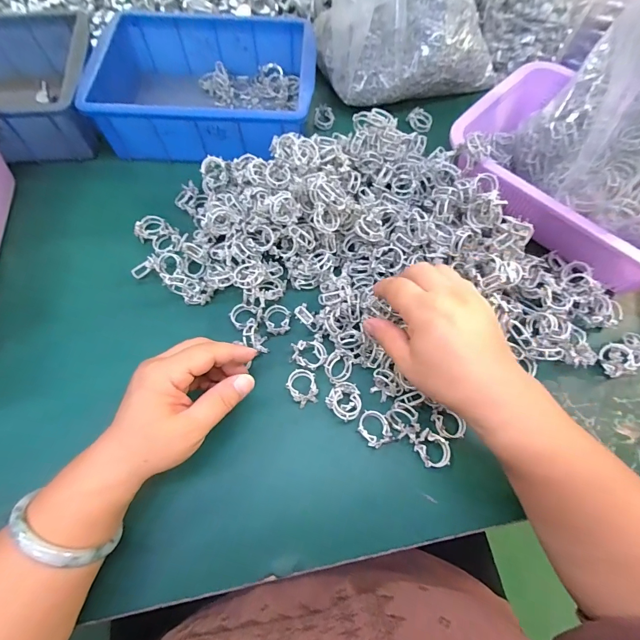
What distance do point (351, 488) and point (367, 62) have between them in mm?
481

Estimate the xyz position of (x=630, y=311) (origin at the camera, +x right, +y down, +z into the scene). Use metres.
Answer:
(0.316, -0.008, 0.357)

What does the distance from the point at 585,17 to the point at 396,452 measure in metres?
0.53

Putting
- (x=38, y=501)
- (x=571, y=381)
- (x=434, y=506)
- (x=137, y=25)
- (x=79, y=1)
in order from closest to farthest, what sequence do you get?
(x=38, y=501)
(x=434, y=506)
(x=571, y=381)
(x=137, y=25)
(x=79, y=1)

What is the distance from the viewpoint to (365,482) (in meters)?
0.29

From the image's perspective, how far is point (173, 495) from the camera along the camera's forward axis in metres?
0.28

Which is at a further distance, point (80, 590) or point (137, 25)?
point (137, 25)

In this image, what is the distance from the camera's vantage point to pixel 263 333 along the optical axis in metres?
0.34

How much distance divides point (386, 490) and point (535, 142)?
0.37 meters

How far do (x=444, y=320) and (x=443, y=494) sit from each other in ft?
0.52

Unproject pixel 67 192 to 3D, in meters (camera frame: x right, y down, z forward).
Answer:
(-0.293, -0.147, 0.414)

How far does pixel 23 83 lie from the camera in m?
0.48

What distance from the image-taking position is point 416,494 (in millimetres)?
286

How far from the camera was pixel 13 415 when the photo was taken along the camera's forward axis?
1.028 feet

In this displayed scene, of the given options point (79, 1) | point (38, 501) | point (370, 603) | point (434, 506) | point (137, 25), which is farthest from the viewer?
point (79, 1)

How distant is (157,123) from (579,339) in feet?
1.60

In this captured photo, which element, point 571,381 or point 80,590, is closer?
point 80,590

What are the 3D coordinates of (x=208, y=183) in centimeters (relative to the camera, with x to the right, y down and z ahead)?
(-11.8, -14.4, 38.0)

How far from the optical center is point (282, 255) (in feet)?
1.17

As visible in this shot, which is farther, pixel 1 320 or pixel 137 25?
pixel 137 25

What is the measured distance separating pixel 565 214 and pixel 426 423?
230mm

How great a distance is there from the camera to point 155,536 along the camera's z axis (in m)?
0.27

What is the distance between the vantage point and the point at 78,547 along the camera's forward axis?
0.22 m
